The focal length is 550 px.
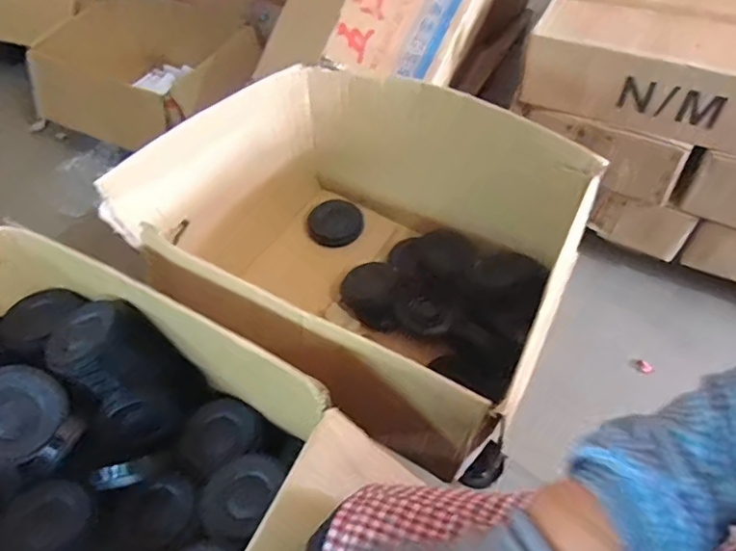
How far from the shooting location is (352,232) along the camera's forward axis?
3.842 ft

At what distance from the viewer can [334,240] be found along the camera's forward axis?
1166 millimetres

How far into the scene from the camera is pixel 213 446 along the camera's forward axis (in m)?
0.811

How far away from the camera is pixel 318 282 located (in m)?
1.155

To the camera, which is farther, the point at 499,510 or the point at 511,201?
the point at 511,201

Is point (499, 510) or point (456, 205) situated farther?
point (456, 205)

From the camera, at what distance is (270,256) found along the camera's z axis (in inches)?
45.86

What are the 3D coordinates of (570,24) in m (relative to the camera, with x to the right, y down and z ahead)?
(0.503, -0.623, 1.354)

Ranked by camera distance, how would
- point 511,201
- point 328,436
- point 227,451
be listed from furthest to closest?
point 511,201 → point 227,451 → point 328,436

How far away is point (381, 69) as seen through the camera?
44.95 inches

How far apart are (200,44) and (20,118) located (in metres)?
0.881

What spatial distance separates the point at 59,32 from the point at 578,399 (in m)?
2.187

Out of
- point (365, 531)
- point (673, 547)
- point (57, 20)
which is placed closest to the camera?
point (673, 547)

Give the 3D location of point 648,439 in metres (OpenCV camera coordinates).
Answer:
(0.169, 0.099, 0.328)

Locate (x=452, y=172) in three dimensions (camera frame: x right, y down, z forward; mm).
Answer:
(163, -199, 1059)

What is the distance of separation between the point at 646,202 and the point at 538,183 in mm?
598

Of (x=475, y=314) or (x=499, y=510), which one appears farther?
(x=475, y=314)

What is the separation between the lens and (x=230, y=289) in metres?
0.763

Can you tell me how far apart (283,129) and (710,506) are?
0.966 metres

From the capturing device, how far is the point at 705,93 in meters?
1.167

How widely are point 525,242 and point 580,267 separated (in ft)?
2.108

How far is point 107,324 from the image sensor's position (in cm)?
78.0

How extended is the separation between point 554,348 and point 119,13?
194.4cm
